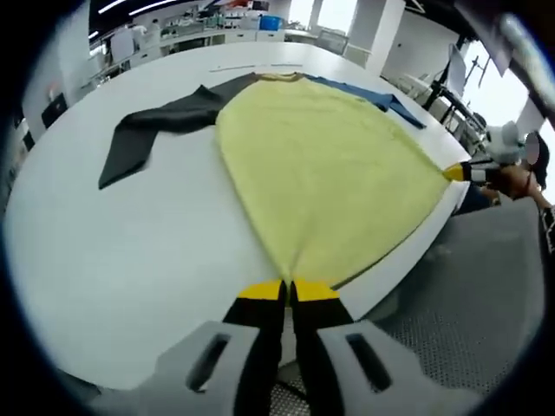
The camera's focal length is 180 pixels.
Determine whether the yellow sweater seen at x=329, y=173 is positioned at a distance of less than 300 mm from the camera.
Yes
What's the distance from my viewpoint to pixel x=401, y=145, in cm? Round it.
28
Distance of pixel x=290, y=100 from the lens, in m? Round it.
0.29
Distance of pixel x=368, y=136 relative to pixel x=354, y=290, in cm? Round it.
24
